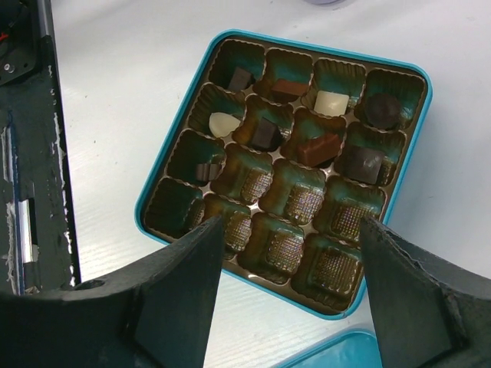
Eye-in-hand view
Input: What is the separation between the fingertips and the teal box @ (x=290, y=205)? Roughly is fine. Write numbers in words.
Output: thirteen centimetres
